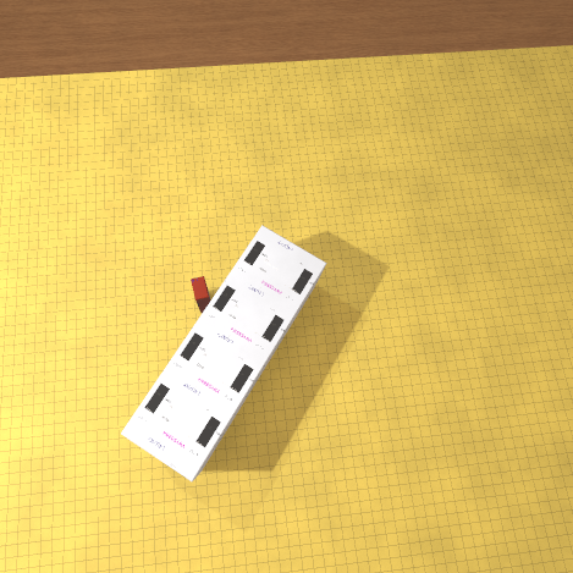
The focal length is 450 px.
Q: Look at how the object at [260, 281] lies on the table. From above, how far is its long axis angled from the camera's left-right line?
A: 59 deg
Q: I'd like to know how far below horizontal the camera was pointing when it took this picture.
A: 73 deg
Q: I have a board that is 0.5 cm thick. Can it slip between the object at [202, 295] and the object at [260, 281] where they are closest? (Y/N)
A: Y
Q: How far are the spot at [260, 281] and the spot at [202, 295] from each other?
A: 6.6 cm
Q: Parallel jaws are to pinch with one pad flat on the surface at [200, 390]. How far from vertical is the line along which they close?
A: 0 deg
